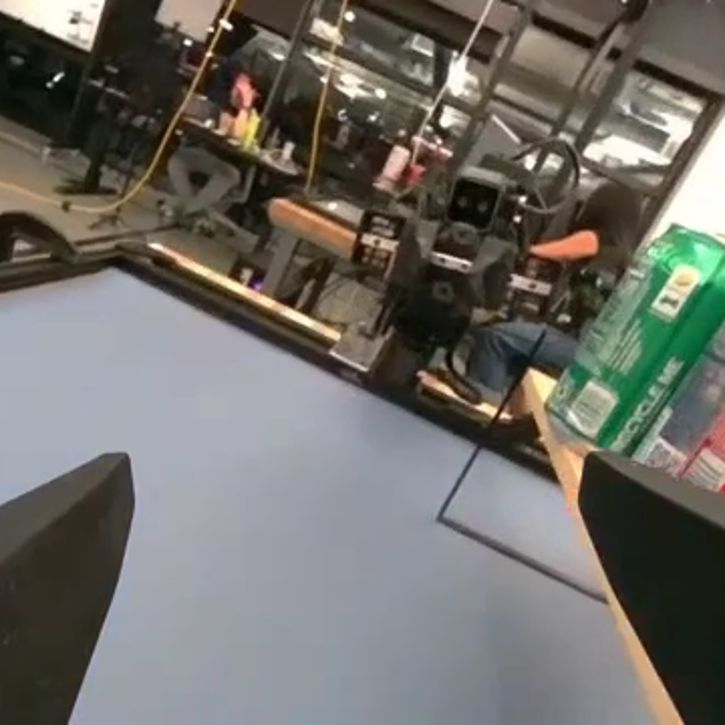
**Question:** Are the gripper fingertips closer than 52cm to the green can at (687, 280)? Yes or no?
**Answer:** yes

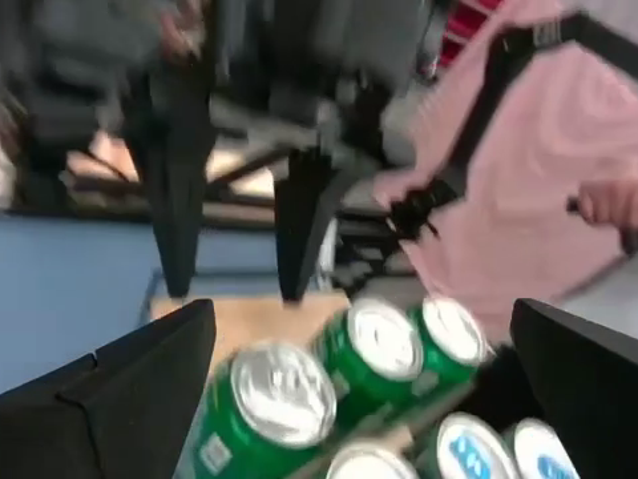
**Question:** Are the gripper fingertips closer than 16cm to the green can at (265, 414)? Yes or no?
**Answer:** yes

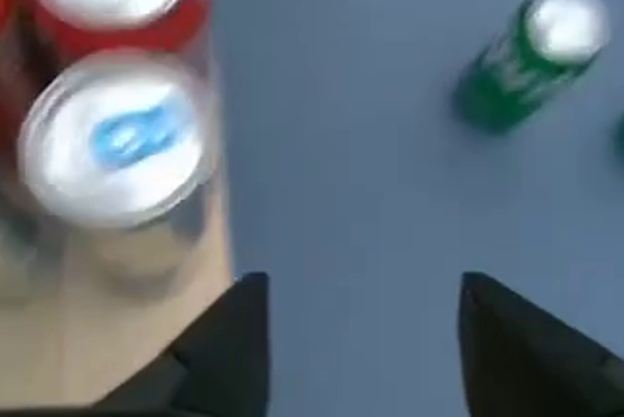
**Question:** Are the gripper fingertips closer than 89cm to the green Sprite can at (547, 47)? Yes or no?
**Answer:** yes

